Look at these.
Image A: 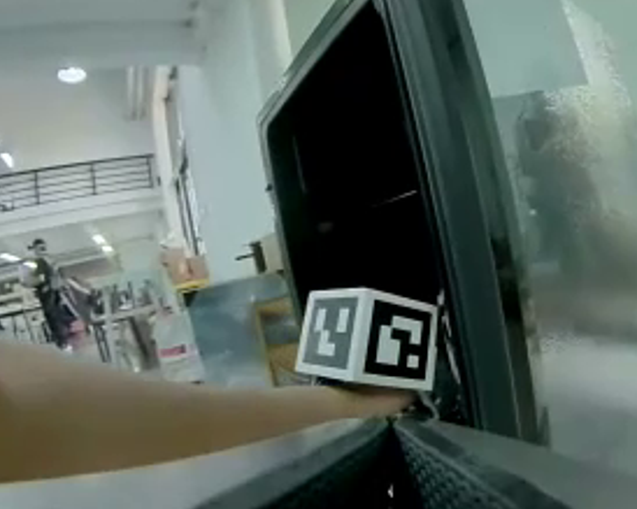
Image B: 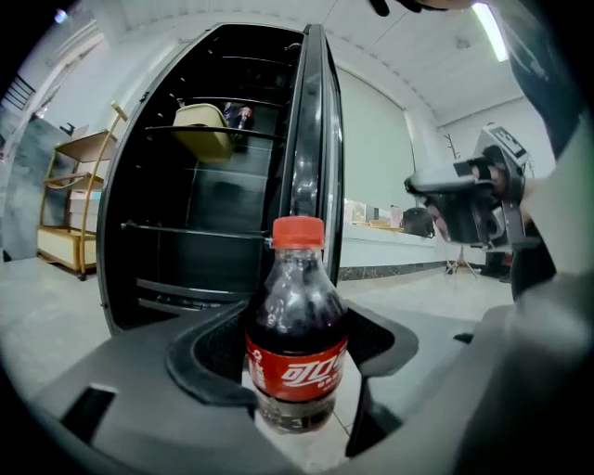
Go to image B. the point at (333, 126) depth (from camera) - 48.6 cm
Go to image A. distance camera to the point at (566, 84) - 15.1 cm
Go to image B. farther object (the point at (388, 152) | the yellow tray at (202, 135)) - The point at (388, 152)
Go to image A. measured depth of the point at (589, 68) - 15.0 cm
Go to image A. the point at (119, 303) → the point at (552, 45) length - 319.3 cm
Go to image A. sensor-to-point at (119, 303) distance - 277.2 cm
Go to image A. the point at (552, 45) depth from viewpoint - 14.9 cm
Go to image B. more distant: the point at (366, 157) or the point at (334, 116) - The point at (366, 157)
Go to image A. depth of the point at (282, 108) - 42.2 cm
